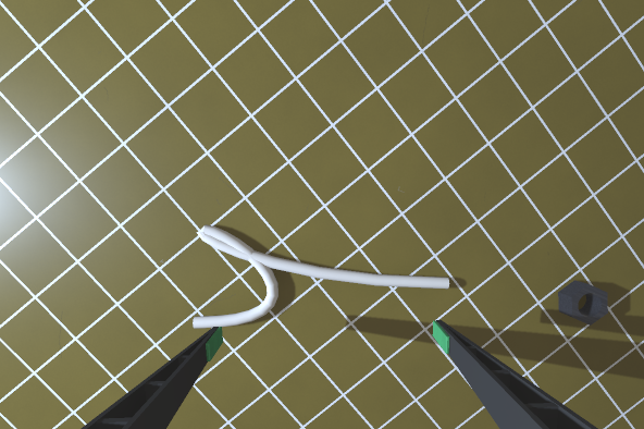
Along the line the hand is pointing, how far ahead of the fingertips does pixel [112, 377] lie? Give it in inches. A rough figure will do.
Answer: 1 in.
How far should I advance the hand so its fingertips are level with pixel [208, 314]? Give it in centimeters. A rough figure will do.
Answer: 3 cm.
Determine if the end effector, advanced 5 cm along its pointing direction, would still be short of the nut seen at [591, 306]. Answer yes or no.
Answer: No.
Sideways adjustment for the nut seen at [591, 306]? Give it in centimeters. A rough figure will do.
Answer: 14 cm to the right.
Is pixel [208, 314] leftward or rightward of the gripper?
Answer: Left.
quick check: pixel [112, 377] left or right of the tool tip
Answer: Left.
